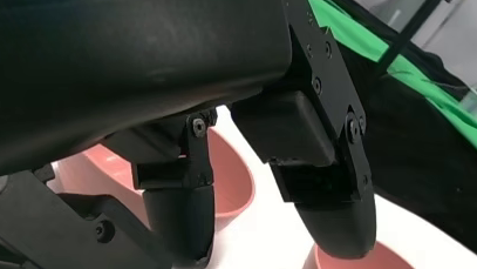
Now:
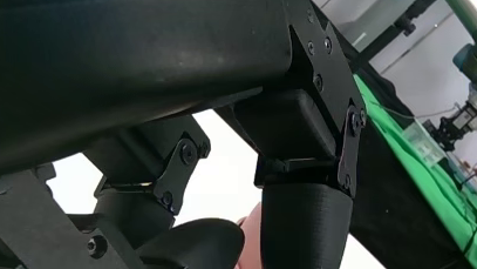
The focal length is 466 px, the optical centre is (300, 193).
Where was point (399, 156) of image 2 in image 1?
[461, 130]
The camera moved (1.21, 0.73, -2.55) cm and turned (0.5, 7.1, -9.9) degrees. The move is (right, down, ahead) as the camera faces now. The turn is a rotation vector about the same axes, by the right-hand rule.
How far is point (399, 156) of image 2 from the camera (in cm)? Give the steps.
Same point in image 1: (461, 130)
Lens distortion: small
With the camera's turn undone = (461, 130) rotated by (-0.5, -7.1, 9.9) degrees = (407, 159)
Parallax in x = 407 - 399 = 8 px, too small to triangulate
Depth by eye: about 96.0 cm
